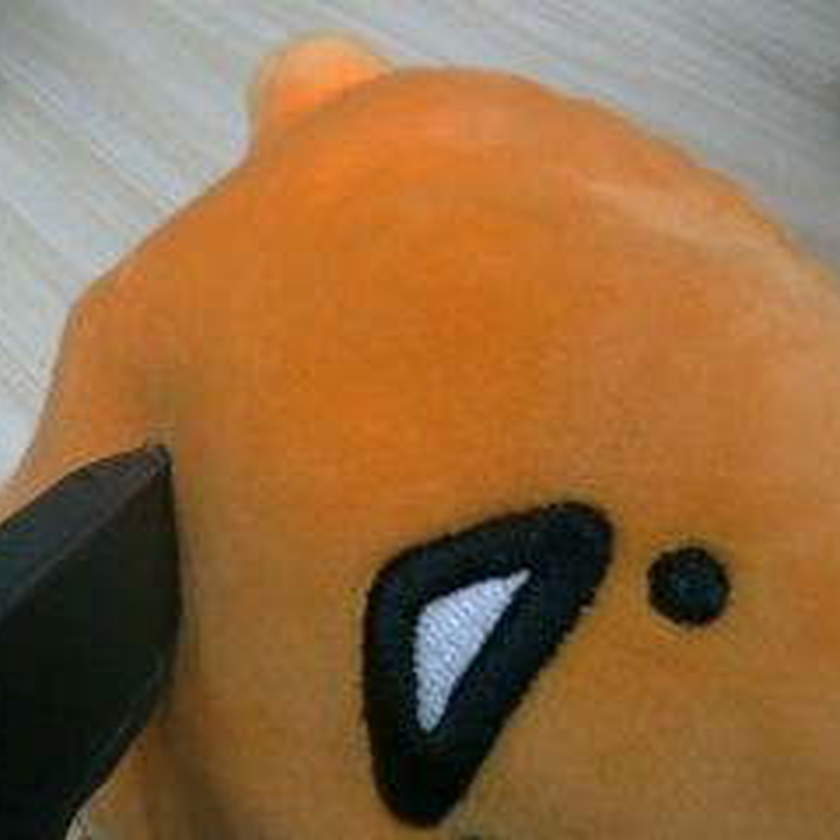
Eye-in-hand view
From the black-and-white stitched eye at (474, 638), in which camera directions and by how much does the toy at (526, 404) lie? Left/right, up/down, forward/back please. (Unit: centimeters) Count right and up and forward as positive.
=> 0.5, 2.1, 0.6
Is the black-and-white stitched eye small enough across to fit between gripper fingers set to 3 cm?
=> Yes.
